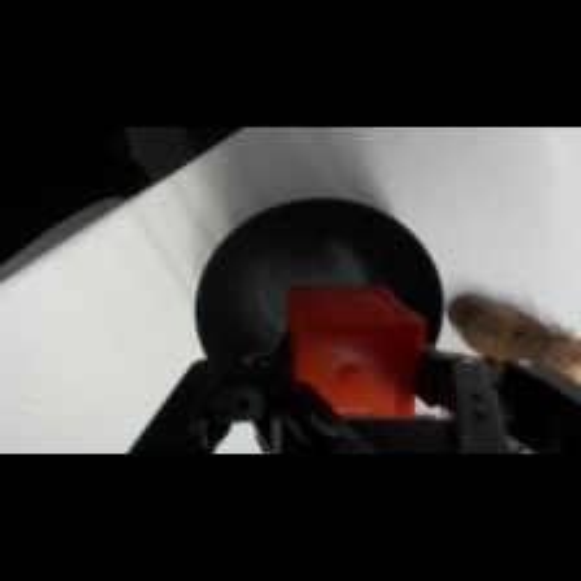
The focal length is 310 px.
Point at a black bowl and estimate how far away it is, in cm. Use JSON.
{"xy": [245, 284], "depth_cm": 26.7}
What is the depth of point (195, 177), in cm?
24.8
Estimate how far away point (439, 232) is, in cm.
25.5
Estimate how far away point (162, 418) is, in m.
0.085
